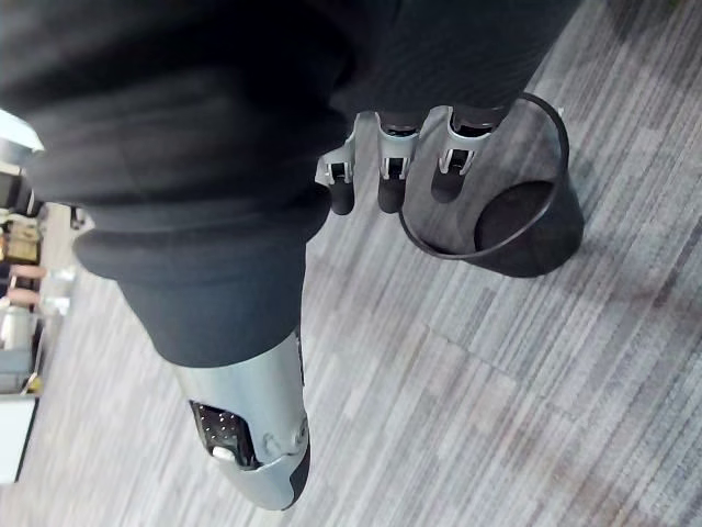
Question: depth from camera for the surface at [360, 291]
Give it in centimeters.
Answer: 89.4 centimeters.

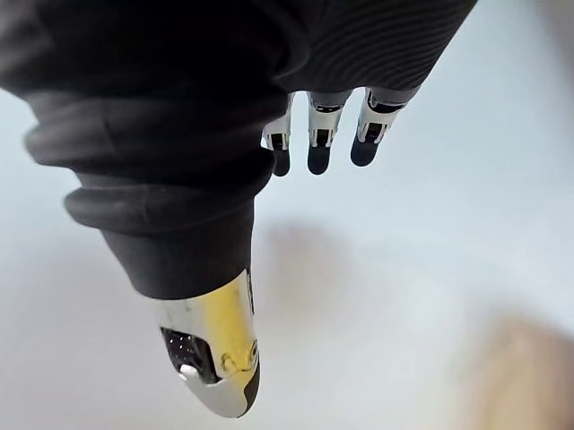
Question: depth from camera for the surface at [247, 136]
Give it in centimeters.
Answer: 5.3 centimeters.

